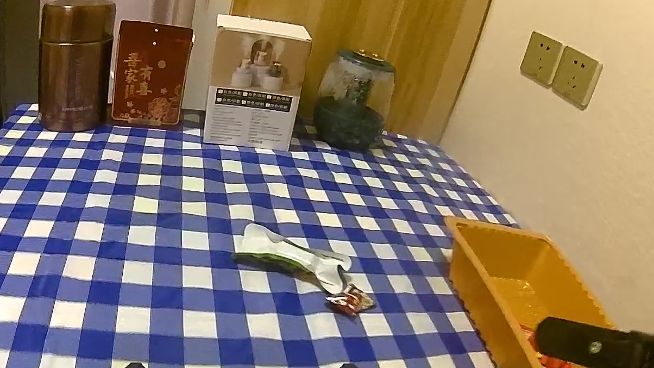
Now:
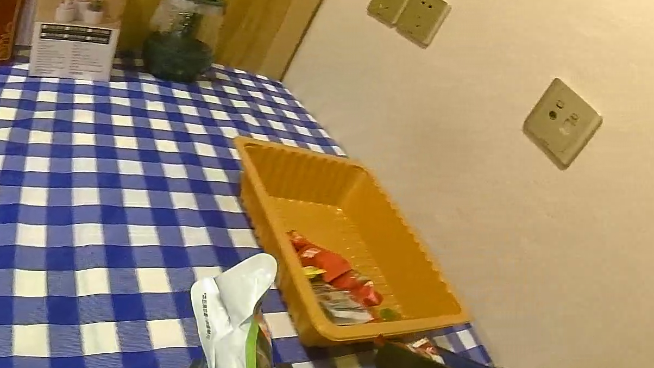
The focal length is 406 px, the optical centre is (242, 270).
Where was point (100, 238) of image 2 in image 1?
[336, 329]
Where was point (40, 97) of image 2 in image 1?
[225, 166]
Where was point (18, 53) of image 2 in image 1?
[185, 117]
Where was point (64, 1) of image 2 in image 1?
[240, 65]
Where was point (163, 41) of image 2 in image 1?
[335, 108]
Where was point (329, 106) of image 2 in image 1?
[488, 172]
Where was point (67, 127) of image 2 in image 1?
[265, 202]
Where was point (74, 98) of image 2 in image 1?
[260, 169]
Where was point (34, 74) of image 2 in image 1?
[209, 140]
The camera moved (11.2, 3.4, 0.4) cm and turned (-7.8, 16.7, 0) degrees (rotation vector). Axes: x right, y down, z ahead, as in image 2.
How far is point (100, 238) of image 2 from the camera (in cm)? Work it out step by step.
Same point in image 1: (336, 329)
Lens distortion: too large to triangulate
Estimated depth ~ 36.5 cm
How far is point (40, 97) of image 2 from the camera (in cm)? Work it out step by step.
Same point in image 1: (225, 166)
Lens distortion: too large to triangulate
Estimated depth ~ 48.6 cm
